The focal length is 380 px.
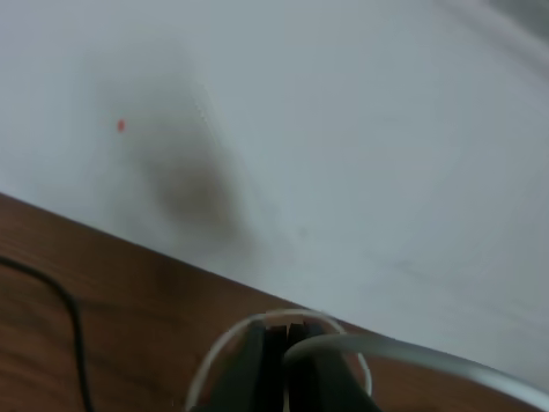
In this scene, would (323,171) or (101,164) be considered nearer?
(323,171)

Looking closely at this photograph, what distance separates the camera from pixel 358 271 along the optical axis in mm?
405

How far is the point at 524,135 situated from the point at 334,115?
136 millimetres

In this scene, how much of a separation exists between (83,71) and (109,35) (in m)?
0.041

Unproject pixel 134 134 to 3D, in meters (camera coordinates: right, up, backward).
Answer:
(-0.119, 0.061, -0.323)

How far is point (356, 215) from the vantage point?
13.63 inches

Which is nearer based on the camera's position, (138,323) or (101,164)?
(101,164)

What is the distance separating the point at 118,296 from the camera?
391 mm

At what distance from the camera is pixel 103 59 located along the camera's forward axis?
27.7cm

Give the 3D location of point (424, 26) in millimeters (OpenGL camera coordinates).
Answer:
(91, 109, -223)

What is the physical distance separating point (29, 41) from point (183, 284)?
267 mm

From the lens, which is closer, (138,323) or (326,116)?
(326,116)

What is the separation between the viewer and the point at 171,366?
37.4 cm

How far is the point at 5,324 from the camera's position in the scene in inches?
13.34

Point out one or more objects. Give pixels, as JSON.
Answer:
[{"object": "white cable", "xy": [435, 363]}]

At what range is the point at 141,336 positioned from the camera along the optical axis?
37.8 cm

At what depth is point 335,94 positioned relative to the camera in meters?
0.264

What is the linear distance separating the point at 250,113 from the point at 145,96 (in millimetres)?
83
